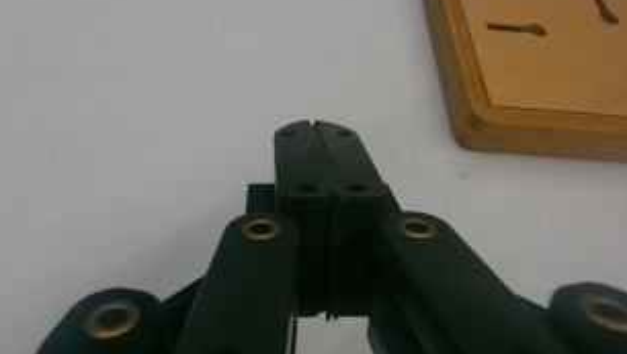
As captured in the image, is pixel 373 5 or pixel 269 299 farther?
pixel 373 5

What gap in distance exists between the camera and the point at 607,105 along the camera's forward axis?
0.202 metres

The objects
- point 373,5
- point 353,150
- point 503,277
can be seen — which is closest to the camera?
point 353,150

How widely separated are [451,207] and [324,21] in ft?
0.401

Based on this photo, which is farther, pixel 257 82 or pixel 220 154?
pixel 257 82

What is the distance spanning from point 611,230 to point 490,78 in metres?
0.080

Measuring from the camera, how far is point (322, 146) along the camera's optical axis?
11.0cm

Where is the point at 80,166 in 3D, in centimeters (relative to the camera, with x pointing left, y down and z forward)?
(9.5, -0.4, 17.4)

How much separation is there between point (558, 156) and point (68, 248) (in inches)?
8.31

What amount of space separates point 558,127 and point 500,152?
0.080ft

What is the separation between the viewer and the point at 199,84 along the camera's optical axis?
0.206m

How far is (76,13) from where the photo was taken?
223mm

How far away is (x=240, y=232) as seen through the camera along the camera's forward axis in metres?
0.078

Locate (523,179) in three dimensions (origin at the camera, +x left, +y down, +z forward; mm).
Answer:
(-91, 1, 201)

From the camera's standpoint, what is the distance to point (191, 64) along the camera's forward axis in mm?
213

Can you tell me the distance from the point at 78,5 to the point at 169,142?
0.106m

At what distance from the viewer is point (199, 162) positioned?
18.3 centimetres

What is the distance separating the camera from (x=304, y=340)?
150 millimetres

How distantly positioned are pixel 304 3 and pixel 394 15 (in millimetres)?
51

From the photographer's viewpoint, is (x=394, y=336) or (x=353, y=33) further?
(x=353, y=33)

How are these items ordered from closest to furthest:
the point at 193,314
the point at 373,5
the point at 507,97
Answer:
1. the point at 193,314
2. the point at 507,97
3. the point at 373,5

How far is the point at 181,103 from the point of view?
0.653ft

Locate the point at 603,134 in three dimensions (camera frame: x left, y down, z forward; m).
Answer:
(-0.121, -0.018, 0.195)
